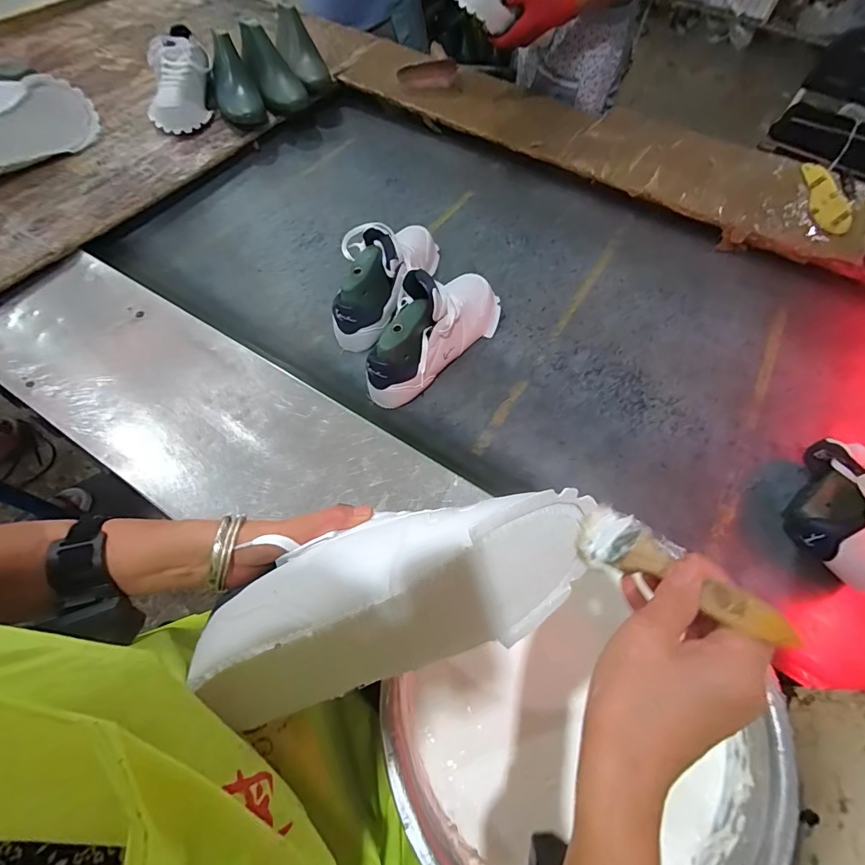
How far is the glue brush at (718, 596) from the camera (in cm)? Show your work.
Edges: (579, 533), (797, 637)
Actual size parallel to the image plane ≈ 14.9 cm
Size in pixels = √((797 - 579)² + (637 - 533)²) = 242 px
Focal length ≈ 420 px
Distance from the camera = focal length · actual size / size in pixels = 420 · 14.9 / 242 = 25.9 cm
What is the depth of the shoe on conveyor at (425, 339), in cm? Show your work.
Edges: (366, 383), (489, 283)
Actual size parallel to the image plane ≈ 24.0 cm
Size in pixels = √((489 - 366)² + (383 - 283)²) = 159 px
Distance from the camera = focal length · actual size / size in pixels = 420 · 24.0 / 159 = 63.4 cm
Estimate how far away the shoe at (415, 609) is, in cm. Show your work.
Edges: (191, 661), (577, 536)
Actual size parallel to the image plane ≈ 28.5 cm
Size in pixels = √((577 - 191)² + (661 - 536)²) = 406 px
Distance from the camera = focal length · actual size / size in pixels = 420 · 28.5 / 406 = 29.5 cm
